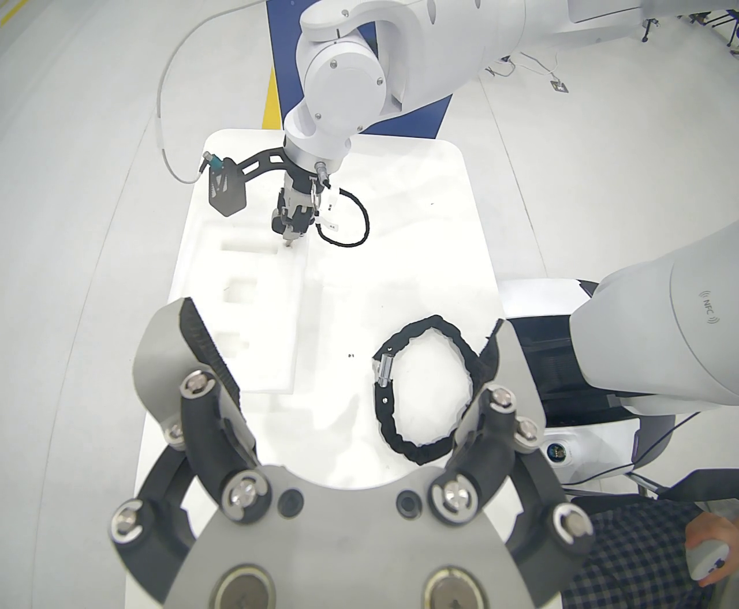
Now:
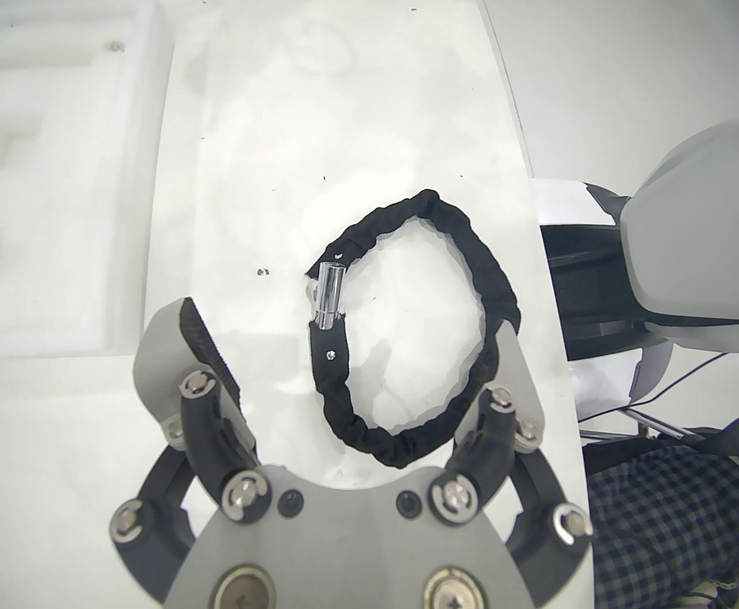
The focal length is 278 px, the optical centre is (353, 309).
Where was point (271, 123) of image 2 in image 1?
[355, 278]
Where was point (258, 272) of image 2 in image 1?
[348, 355]
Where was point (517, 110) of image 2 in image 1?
[527, 214]
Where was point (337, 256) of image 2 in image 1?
[389, 349]
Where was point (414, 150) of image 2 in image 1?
[431, 289]
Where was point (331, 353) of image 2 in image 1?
[385, 399]
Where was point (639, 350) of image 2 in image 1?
[637, 420]
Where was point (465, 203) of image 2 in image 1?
[460, 318]
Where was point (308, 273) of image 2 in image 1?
[374, 357]
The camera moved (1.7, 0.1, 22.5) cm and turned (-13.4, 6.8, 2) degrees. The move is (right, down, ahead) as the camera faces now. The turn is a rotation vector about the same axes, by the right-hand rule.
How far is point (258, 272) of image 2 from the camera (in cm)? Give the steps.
Match in image 1: (348, 355)
Lens distortion: small
Corrected for the turn = (348, 355) rotated by (13.4, -6.8, -2) degrees = (315, 290)
Shift in x = 315 - 258 = 57 px
Pixels from centre = 315 - 353 = -38 px
Depth = (focal length × move right - pixels from centre × move ahead) / shift = (278 × 1.7 - (-38) × 22.5) / 57 = (472.6 - (-855)) / 57 = 1327.6 / 57 = 23.3 cm
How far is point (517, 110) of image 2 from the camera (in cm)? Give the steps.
Match in image 1: (527, 214)
Lens distortion: too large to triangulate
Estimated depth ≈ 114.8 cm
